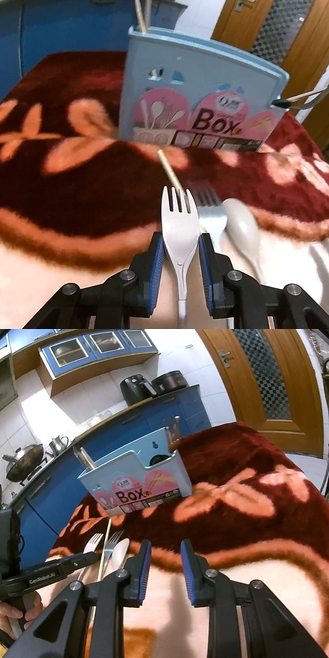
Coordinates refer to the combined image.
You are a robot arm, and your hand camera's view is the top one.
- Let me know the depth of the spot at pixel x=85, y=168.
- about 15.7 centimeters
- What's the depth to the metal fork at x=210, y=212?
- about 14.4 centimeters
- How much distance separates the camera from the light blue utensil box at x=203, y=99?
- about 16.7 centimeters
